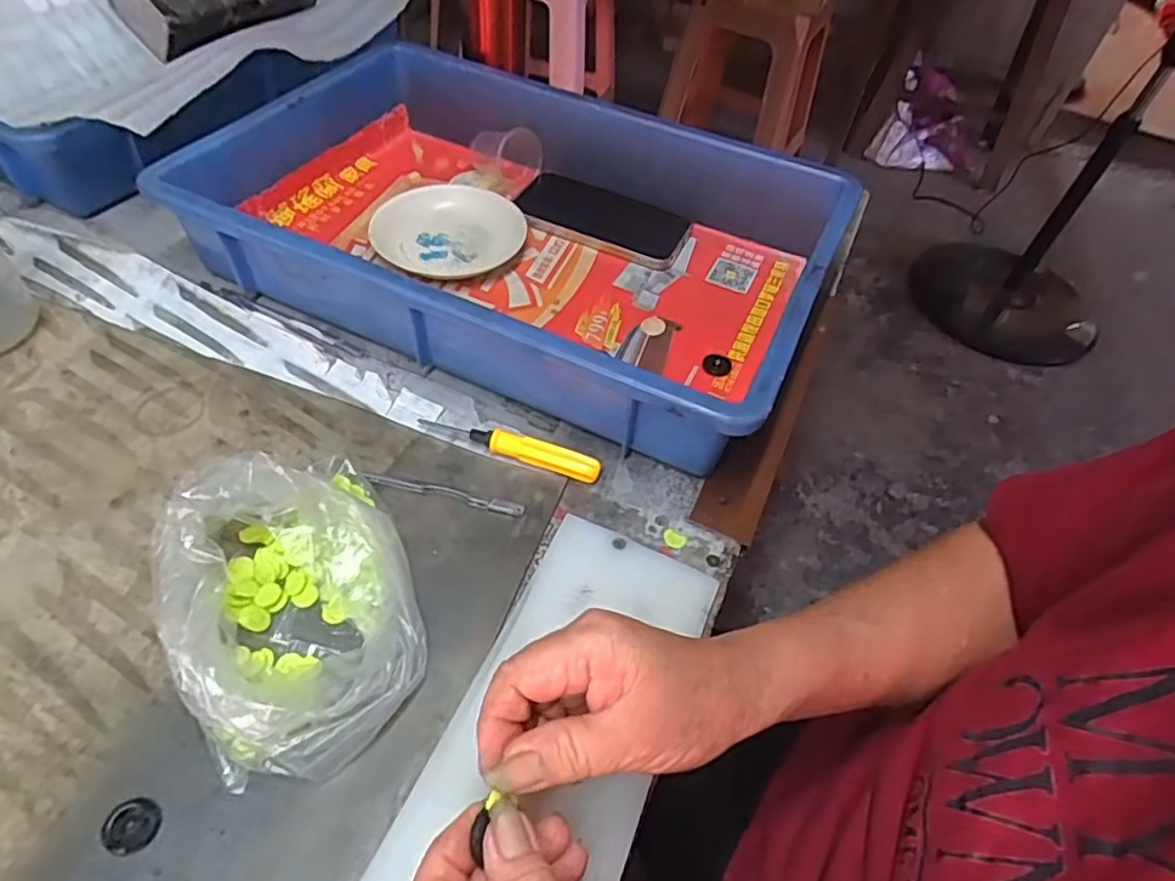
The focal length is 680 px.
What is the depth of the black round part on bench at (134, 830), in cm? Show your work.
Edge pixels: (100, 827), (160, 827)
Physical span across the view ≈ 2.5 cm
Apparent span = 160 − 100 = 60 px
Depth = focal length × physical span / apparent span = 680 × 2.5 / 60 = 28.3 cm
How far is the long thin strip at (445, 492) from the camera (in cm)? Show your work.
Edge pixels: (364, 475), (525, 512)
Physical span across the view ≈ 9.7 cm
Apparent span = √((525 − 364)² + (512 − 475)²) = 165 px
Depth = focal length × physical span / apparent span = 680 × 9.7 / 165 = 40.0 cm
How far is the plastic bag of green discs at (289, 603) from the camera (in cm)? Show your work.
Edge pixels: (240, 454), (240, 793)
Physical span across the view ≈ 16.1 cm
Apparent span = 793 − 454 = 339 px
Depth = focal length × physical span / apparent span = 680 × 16.1 / 339 = 32.3 cm
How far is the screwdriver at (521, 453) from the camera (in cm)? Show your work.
Edge pixels: (419, 419), (599, 478)
Physical span across the view ≈ 11.8 cm
Apparent span = √((599 − 419)² + (478 − 419)²) = 189 px
Depth = focal length × physical span / apparent span = 680 × 11.8 / 189 = 42.5 cm
